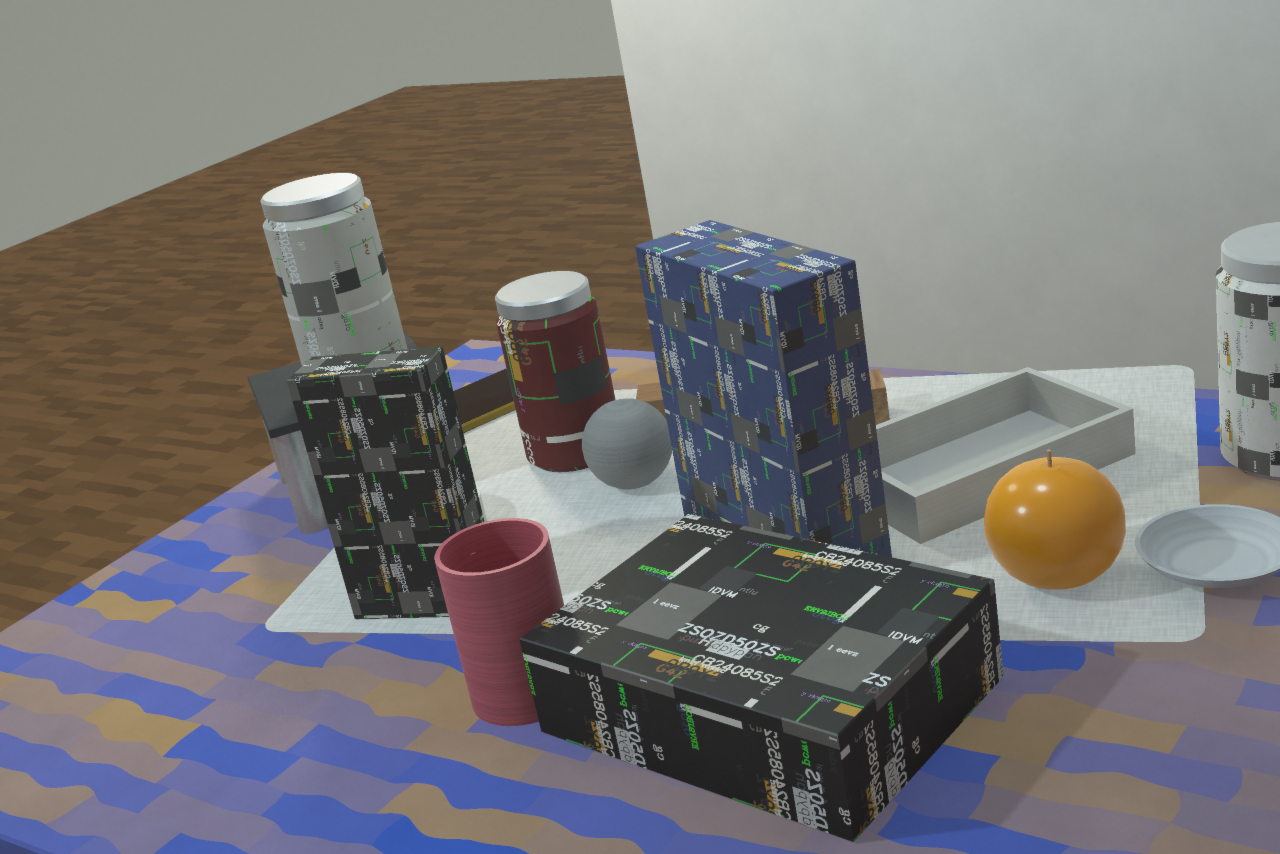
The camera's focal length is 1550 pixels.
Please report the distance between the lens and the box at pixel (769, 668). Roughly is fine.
It's about 78 cm away.
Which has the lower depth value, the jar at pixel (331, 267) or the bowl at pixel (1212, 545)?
The bowl sits closer.
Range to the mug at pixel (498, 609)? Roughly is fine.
It's roughly 86 cm from the lens.
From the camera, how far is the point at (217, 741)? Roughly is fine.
Looks like 93 cm.
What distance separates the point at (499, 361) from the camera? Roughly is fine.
145 cm from the camera.
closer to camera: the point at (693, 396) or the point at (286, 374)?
The nearer one is the point at (693, 396).
